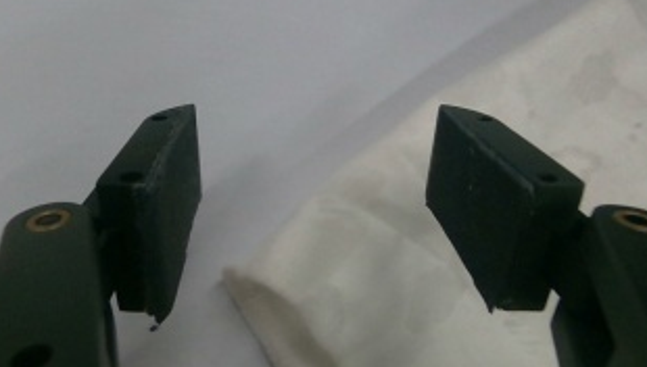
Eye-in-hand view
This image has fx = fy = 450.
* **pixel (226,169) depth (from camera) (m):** 0.13
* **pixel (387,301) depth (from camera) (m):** 0.13
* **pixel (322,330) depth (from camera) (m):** 0.12
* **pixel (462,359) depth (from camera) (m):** 0.13
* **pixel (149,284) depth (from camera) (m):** 0.08
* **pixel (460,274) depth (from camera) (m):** 0.13
